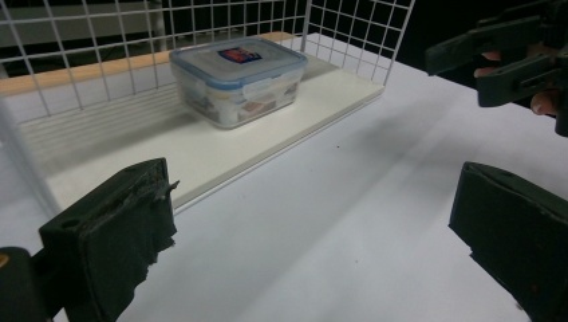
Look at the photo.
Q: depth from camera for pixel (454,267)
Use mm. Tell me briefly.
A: It's roughly 204 millimeters from the lens.
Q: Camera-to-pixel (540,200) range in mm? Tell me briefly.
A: 67 millimeters from the camera.
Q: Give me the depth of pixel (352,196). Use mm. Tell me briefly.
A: About 247 millimeters.
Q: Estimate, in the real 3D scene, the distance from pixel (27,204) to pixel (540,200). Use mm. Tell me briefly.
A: ~268 millimeters
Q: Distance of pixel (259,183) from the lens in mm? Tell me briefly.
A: 245 millimeters from the camera.
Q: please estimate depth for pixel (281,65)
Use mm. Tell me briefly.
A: I'd estimate 284 millimeters.
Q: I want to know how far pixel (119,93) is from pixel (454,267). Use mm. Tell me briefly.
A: Estimated: 343 millimeters.
